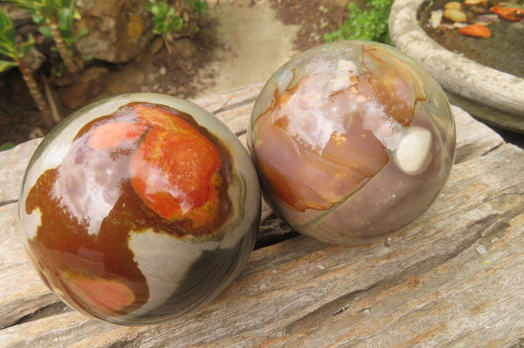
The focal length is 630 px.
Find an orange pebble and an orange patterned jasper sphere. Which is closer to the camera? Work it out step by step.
Orange pebble: at (475, 30), depth ~ 67.7 cm
Orange patterned jasper sphere: at (140, 208), depth ~ 31.4 cm
Comparison: 31.4 < 67.7
Closer: orange patterned jasper sphere
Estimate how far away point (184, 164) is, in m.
0.323
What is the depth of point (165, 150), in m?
0.322
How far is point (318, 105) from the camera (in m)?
0.342
